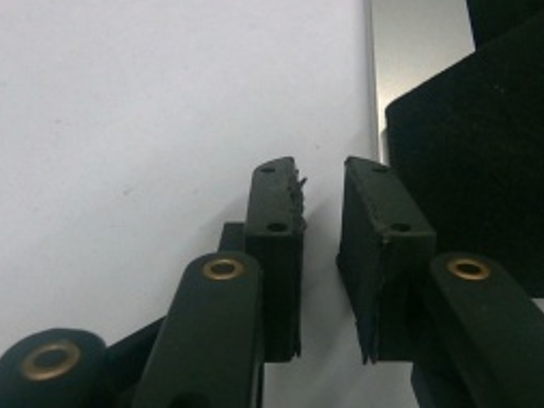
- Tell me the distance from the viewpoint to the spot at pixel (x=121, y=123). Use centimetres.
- Around 13.1 centimetres.
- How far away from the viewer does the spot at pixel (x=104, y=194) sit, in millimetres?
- Around 120 millimetres.
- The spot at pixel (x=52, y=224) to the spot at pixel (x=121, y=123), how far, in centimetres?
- Around 3.3 centimetres.
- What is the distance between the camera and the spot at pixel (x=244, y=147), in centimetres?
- Around 12.6 centimetres.
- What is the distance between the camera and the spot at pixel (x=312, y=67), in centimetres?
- Around 13.9 centimetres.
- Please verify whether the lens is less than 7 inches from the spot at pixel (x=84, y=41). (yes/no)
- Yes.
